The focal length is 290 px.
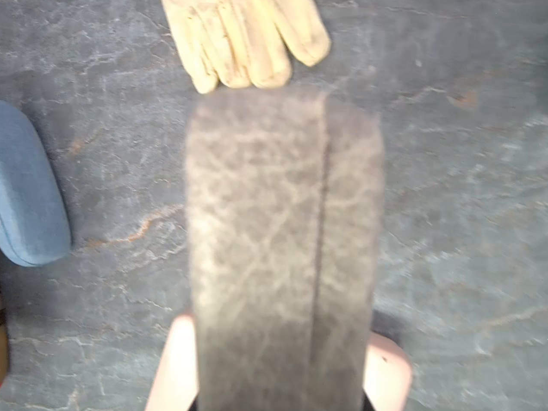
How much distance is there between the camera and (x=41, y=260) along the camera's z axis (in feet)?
0.89

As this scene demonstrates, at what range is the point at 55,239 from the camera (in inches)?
11.33

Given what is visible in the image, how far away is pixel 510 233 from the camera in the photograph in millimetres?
237

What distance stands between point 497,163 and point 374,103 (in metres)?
0.11

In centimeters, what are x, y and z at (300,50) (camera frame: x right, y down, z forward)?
(2.4, -12.6, 25.4)

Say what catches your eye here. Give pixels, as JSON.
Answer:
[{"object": "glasses case", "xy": [281, 241]}]

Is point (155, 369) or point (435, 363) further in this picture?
point (155, 369)

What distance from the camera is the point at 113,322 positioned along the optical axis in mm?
307

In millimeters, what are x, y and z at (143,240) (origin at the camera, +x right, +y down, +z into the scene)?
(-134, 33, 298)

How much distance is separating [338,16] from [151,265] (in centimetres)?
28.4

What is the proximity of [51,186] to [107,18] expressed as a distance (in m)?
0.17

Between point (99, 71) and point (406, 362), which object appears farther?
point (99, 71)

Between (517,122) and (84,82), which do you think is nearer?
(517,122)

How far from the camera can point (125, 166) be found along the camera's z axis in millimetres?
301

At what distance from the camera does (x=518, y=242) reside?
23.6cm

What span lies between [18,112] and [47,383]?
276 mm

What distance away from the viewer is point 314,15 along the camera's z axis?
0.25 metres

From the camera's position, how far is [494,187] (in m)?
0.24
